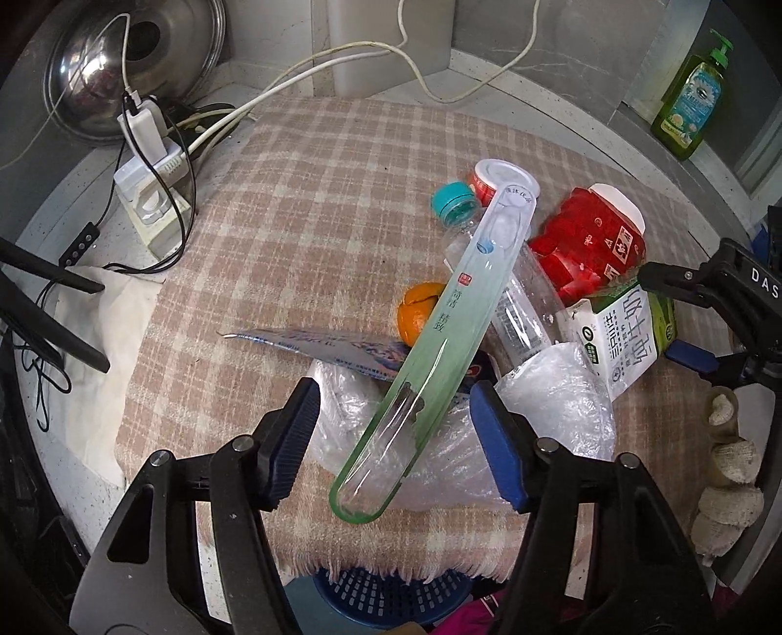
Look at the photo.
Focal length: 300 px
Q1. Could you tell me the width of the long green tube package, in millimeters?
A1. about 28 mm

Q2. Range to the long green tube package, in millimeters?
A2. about 137 mm

Q3. What's the distance to the plastic bag at pixel (555, 389) from the camera position, in millimeters?
A3. about 121 mm

